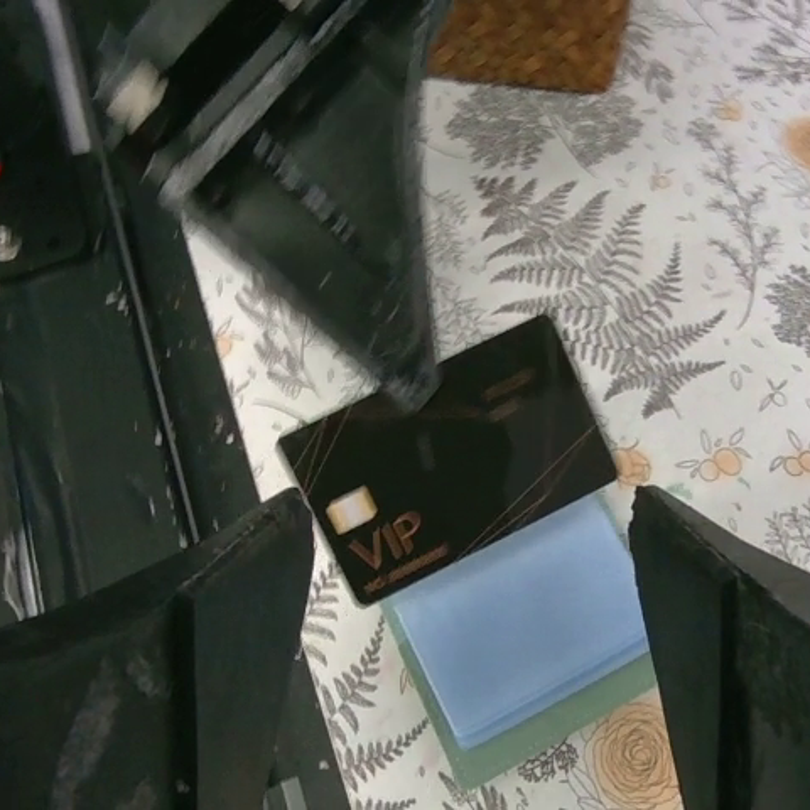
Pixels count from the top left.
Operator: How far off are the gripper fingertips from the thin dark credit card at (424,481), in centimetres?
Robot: approx. 5.4cm
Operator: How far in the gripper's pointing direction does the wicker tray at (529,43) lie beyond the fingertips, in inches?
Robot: approx. 12.2in
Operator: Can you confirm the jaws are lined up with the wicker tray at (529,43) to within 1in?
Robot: nope
